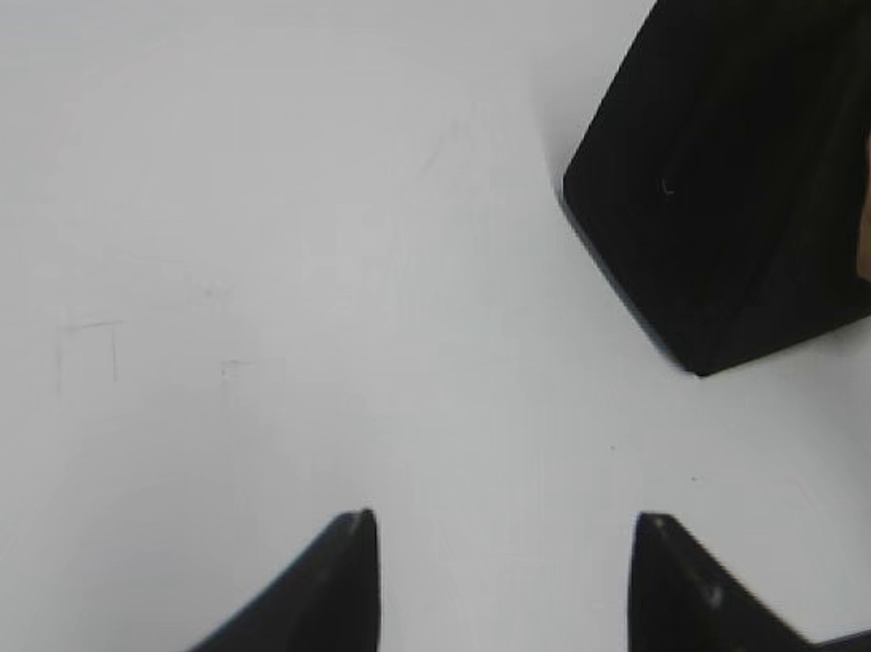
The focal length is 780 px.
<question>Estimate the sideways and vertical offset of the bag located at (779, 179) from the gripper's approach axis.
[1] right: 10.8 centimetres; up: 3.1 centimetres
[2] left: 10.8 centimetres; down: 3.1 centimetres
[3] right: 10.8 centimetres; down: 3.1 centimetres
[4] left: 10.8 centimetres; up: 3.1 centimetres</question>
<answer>[1] right: 10.8 centimetres; up: 3.1 centimetres</answer>
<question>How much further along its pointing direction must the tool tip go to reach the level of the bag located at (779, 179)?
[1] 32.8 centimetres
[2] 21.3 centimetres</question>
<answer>[2] 21.3 centimetres</answer>
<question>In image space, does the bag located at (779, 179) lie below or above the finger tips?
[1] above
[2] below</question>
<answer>[1] above</answer>
